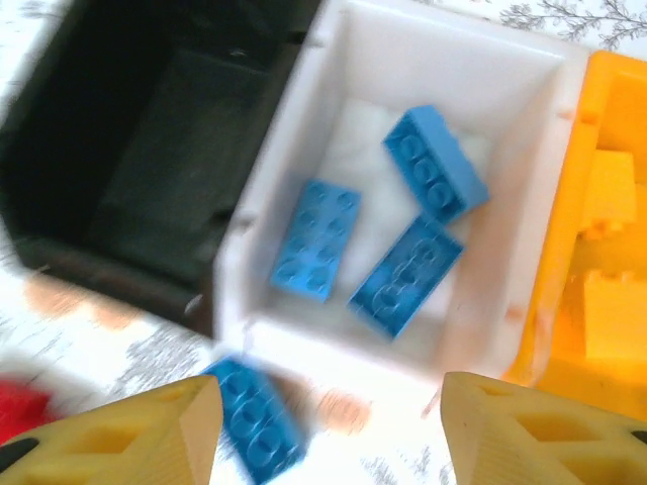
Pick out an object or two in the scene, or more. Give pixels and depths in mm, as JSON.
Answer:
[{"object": "white bin", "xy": [258, 232], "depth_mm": 167}]

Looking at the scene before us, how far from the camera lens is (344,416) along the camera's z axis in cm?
21.8

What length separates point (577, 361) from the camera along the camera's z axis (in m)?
0.215

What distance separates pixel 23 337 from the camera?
234 millimetres

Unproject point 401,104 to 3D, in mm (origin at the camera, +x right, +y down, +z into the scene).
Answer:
(47, -85, 243)

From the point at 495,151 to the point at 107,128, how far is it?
22.9cm

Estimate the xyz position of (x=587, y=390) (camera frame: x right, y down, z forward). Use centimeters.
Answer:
(14.2, 8.1, 21.2)

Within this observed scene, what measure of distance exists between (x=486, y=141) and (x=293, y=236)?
0.445 feet

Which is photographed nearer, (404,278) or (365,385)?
(365,385)

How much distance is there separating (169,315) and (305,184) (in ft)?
0.330

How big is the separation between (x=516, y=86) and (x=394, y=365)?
0.147m

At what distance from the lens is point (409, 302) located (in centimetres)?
20.5

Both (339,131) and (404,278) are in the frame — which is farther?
(339,131)

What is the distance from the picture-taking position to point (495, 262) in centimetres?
16.9

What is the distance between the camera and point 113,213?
246mm

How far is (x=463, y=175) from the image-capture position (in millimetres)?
209

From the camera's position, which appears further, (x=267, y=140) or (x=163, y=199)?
(x=163, y=199)

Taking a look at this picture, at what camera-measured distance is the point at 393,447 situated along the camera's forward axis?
0.699ft
